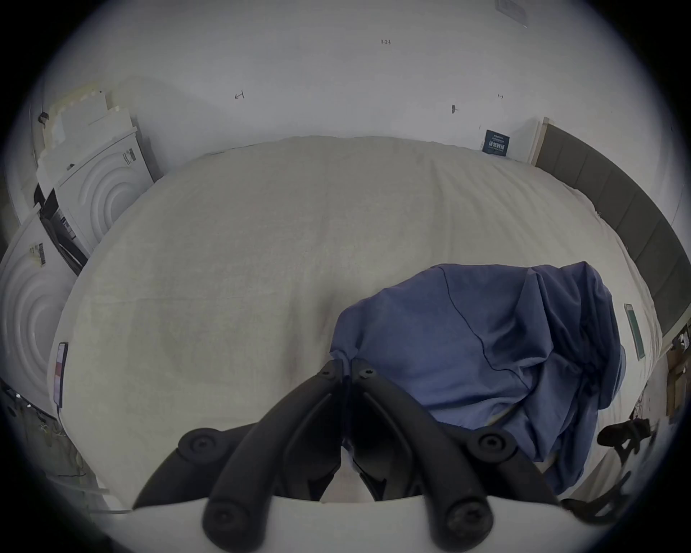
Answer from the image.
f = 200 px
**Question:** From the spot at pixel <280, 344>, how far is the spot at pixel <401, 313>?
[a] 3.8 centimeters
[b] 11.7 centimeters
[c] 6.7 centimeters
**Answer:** b

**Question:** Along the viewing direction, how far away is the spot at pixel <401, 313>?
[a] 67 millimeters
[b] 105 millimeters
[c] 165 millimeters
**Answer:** c

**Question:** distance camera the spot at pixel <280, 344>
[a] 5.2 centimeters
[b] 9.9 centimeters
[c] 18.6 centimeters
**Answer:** c

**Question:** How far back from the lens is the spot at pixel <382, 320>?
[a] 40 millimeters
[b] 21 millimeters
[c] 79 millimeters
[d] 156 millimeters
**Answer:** d

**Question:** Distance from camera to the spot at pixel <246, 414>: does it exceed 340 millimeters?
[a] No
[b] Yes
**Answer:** a

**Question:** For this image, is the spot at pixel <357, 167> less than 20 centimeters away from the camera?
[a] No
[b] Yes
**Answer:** a

